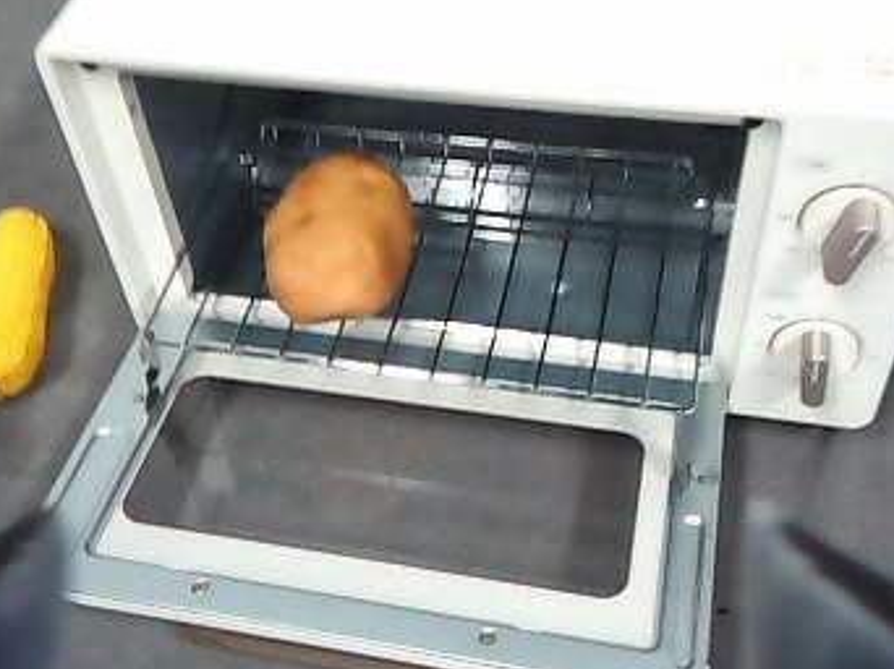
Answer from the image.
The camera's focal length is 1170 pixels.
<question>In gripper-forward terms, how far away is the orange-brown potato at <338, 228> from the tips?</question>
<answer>About 35.9 cm.</answer>
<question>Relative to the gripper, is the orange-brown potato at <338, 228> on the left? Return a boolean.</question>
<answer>True</answer>
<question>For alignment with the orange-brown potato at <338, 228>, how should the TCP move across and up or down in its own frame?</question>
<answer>Left by 3.6 cm; down by 7.5 cm.</answer>
